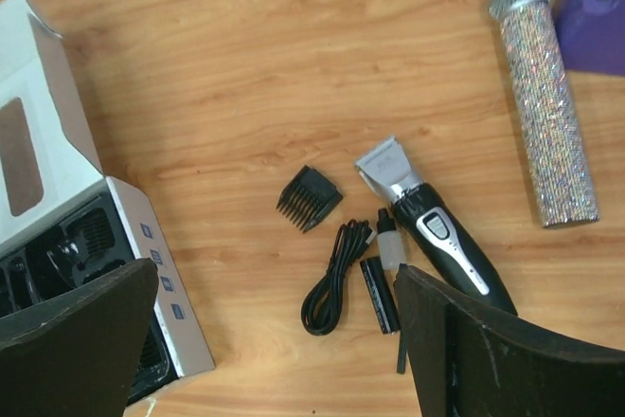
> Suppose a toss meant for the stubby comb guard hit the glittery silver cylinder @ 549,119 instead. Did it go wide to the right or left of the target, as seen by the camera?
right
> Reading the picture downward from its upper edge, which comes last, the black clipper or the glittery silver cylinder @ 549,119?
the black clipper
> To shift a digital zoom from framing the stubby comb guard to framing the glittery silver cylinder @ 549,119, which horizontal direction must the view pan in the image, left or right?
right
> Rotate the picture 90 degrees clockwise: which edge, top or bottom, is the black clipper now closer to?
bottom
